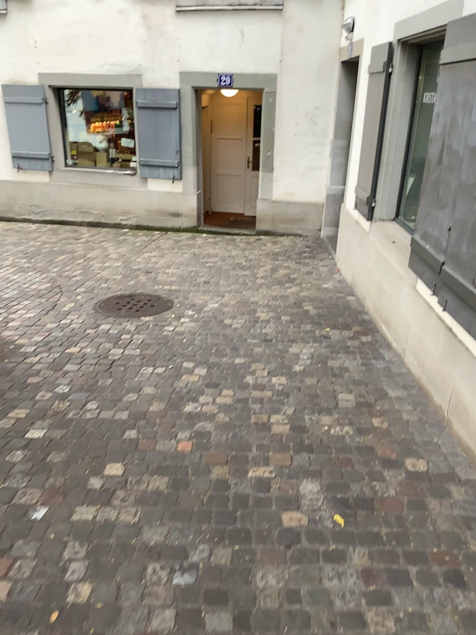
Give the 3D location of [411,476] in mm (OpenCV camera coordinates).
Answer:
(798, 757, 2410)

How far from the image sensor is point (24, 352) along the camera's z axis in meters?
3.87

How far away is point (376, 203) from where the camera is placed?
473cm

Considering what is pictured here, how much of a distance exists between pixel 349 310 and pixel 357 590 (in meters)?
3.10

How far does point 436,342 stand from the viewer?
3.05 m

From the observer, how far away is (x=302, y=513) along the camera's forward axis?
86.2 inches

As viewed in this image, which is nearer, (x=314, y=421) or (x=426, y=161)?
(x=314, y=421)

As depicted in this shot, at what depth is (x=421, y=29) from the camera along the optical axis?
349cm

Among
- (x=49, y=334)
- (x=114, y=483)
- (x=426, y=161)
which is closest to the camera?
(x=114, y=483)

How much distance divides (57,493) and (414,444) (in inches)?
68.0

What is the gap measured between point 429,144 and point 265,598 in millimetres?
2530

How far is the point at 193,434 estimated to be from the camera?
279cm

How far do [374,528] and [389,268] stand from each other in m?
2.34

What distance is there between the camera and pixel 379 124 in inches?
185

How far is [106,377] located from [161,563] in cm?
168

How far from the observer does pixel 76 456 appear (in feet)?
8.54

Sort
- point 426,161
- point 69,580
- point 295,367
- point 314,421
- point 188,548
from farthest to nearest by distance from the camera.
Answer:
point 295,367
point 426,161
point 314,421
point 188,548
point 69,580

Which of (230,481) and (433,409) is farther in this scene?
(433,409)

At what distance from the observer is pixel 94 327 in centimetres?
430

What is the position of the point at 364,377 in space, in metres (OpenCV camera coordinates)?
(0.83, 0.43, 3.42)

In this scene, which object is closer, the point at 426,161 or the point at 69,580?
the point at 69,580

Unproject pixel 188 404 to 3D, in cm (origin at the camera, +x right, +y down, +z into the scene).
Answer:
(-29, 55, 310)

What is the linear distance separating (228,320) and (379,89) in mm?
2457
